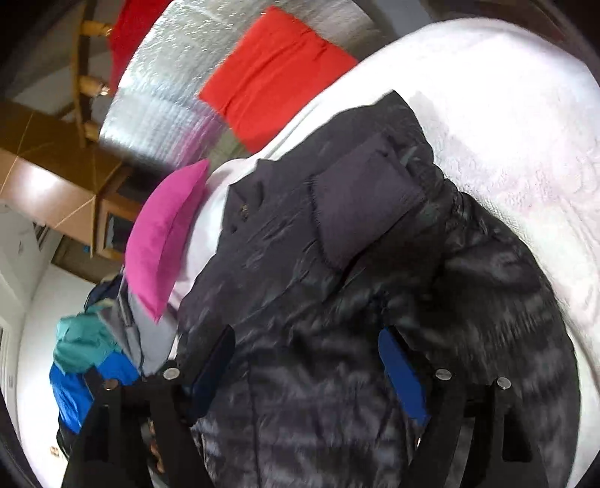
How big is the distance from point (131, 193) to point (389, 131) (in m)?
0.96

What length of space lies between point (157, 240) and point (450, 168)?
0.51m

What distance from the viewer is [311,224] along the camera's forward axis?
192 millimetres

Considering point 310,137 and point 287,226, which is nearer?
point 287,226

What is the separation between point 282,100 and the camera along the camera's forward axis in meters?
0.47

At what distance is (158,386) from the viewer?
0.207 ft

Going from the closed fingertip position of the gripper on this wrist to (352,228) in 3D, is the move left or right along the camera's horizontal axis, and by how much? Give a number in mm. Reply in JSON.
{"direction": "right", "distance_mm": 32}

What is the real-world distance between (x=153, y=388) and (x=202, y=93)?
835 millimetres

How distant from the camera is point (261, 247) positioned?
24.8 centimetres

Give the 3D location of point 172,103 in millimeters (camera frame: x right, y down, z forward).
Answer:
(-459, -559, 571)

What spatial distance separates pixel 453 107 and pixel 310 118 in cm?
28.3

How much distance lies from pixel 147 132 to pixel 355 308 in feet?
3.13

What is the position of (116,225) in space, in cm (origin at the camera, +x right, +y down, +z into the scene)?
(-77.9, -15.1, 71.9)

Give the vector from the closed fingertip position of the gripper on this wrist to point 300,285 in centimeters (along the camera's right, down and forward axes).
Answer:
(-0.2, -1.9, 4.5)

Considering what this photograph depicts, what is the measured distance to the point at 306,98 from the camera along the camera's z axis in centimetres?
44.5

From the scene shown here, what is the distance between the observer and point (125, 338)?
0.60 m

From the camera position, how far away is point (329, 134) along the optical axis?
0.24 metres

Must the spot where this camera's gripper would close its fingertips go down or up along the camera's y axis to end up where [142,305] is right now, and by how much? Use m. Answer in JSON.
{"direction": "down", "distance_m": 0.069}

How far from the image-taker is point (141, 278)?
16.95 inches

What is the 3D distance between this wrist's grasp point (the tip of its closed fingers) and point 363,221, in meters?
0.07

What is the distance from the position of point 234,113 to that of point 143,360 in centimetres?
83.4

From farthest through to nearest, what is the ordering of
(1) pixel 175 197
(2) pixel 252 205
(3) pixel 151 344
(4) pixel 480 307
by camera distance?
(3) pixel 151 344 > (1) pixel 175 197 > (2) pixel 252 205 > (4) pixel 480 307

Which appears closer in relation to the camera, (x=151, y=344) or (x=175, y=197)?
(x=175, y=197)

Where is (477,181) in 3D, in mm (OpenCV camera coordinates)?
(127, -58, 125)

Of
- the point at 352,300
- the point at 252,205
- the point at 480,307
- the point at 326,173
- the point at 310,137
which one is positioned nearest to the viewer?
the point at 480,307

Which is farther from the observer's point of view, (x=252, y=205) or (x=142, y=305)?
(x=142, y=305)

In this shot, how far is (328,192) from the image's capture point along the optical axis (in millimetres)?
189
